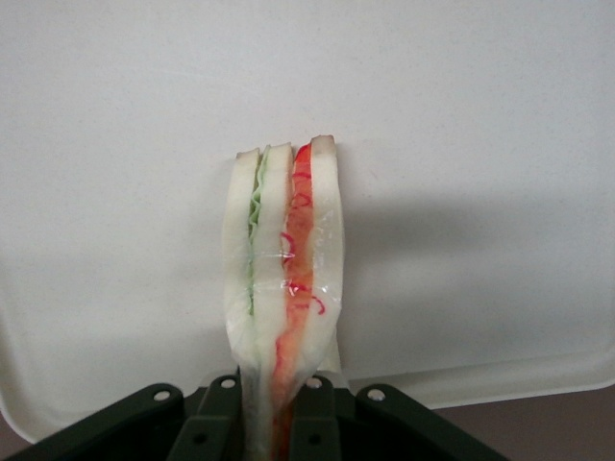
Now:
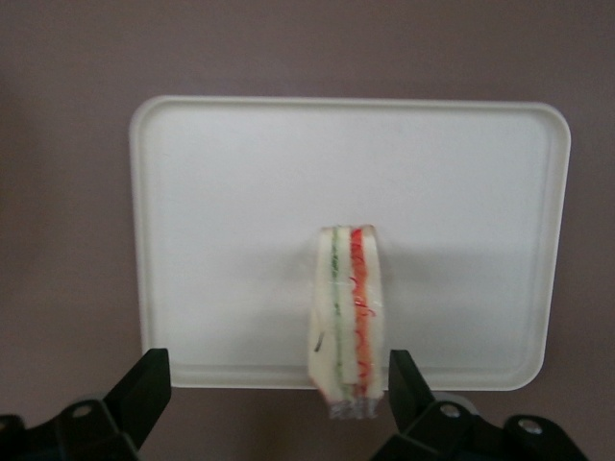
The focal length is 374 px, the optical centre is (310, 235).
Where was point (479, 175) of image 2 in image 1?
[513, 27]
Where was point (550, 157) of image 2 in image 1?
out of view
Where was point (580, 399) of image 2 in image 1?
out of view
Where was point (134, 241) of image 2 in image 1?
out of view
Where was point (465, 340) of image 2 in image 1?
[516, 317]
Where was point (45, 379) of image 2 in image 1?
out of view
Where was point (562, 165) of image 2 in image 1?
out of view
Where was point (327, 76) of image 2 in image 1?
out of view
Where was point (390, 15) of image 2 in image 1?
out of view
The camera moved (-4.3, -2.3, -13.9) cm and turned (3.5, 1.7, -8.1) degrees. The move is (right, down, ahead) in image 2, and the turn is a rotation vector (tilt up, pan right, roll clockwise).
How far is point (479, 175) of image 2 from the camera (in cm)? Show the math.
Same point in image 1: (513, 27)
Lens distortion: small
Corrected for the turn = (513, 27) rotated by (-3.5, -1.7, 8.1) degrees = (518, 87)
Shift in y = 87 - 175 = -88 px
Pixels from centre = 87 - 235 = -148 px
Depth = (focal length * move down - pixels from centre * move ahead) / shift = (374 * (-2.3) - (-148) * (-13.9)) / (-88) = (-860.2 - 2057.2) / (-88) = -2917.4 / (-88) = 33.2 cm
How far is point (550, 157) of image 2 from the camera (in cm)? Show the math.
Same point in image 1: out of view, so can't triangulate
Estimated depth: about 32.8 cm
